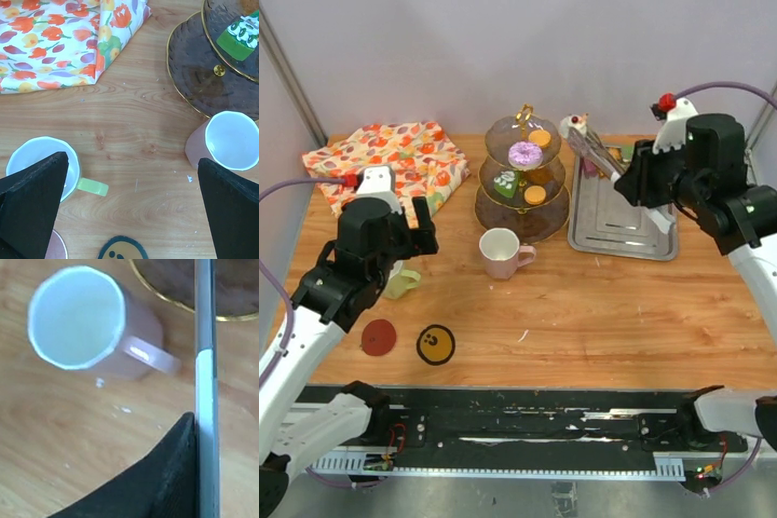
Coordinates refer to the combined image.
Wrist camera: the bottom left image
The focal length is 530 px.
<question>What distance is point (229, 333) from the camera at?</question>
<answer>It's about 0.499 m away.</answer>
<question>Of point (84, 277) and point (11, 370), which is a longer way from the camera?</question>
<answer>Point (11, 370) lies farther out.</answer>
<question>Taking 0.3 m as the threshold, is point (37, 369) beyond it from the camera? True or false?</question>
<answer>True.</answer>
<question>closer one? point (256, 460) / point (30, 486)</question>
<answer>That would be point (256, 460).</answer>
<question>Distance of point (257, 290) from the lens?</question>
<answer>I'd estimate 0.452 m.</answer>
<question>Measure point (84, 277) to point (256, 460), straight line.</question>
<answer>My estimate is 0.214 m.</answer>
